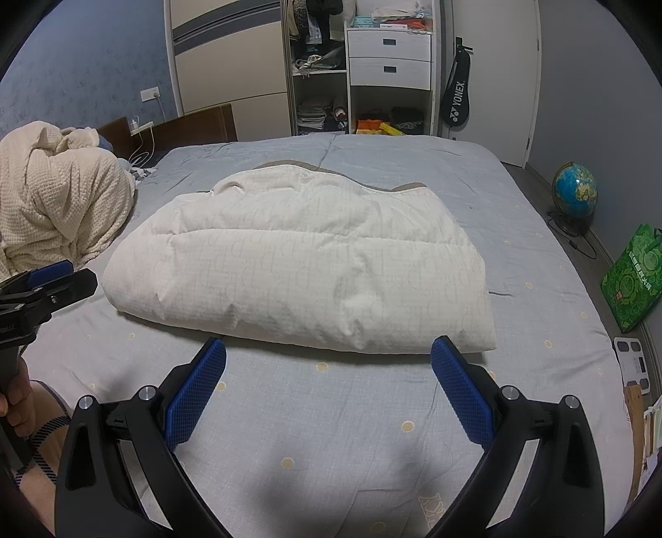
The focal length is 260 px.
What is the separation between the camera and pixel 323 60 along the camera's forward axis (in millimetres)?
1190

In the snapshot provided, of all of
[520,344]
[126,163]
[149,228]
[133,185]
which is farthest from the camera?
[126,163]

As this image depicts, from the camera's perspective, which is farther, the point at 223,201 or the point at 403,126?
the point at 403,126

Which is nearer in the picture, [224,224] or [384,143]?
[224,224]

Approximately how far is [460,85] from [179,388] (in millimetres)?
2191

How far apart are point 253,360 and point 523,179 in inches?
86.70

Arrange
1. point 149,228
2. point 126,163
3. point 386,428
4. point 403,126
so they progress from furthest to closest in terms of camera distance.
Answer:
point 403,126 → point 126,163 → point 149,228 → point 386,428

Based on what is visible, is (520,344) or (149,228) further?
(149,228)

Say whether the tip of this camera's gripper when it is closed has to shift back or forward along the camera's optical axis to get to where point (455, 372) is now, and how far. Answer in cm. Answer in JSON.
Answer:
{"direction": "back", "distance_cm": 4.6}

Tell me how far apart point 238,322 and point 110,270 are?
0.257m

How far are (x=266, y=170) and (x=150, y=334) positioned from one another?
0.299m

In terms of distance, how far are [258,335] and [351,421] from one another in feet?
0.427

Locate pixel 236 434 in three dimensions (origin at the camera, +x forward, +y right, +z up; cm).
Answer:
(20.1, -9.1, -16.2)

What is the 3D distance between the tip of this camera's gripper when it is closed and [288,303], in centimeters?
11.8

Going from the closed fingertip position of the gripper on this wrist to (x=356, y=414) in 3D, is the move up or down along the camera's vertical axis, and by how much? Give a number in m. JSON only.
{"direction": "down", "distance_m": 0.102}

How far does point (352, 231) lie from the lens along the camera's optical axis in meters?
0.269

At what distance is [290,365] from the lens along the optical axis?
0.853 feet

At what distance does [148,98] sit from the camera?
1.074m

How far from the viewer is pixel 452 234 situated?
0.267 metres

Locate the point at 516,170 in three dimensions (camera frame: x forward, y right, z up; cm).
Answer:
(161.1, 160.5, 85.1)

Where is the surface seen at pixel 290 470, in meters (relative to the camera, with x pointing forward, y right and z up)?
(0.176, -0.035, -0.182)

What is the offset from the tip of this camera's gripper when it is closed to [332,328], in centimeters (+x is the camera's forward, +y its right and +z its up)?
(10.6, 0.2, -1.9)

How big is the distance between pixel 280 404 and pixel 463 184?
0.623m

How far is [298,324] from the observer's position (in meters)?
0.239

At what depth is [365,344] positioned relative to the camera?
9.30 inches

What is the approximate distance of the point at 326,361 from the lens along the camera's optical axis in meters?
0.262

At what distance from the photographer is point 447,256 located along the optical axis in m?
0.245
